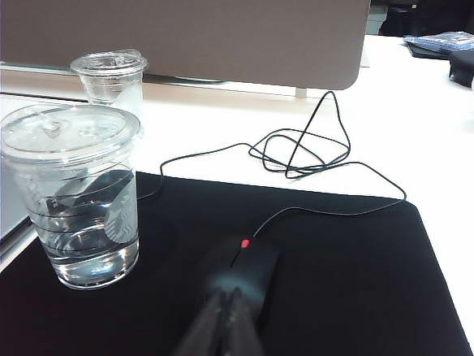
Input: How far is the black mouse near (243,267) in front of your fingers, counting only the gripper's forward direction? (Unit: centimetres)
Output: ~13.3 centimetres.
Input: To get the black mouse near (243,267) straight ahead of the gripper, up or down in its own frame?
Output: Down.
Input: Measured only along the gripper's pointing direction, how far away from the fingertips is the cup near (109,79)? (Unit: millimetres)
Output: ~383 millimetres.
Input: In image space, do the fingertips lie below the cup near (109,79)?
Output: Yes.
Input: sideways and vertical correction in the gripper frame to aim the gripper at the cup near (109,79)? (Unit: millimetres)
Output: 193 millimetres to the left; 75 millimetres down.
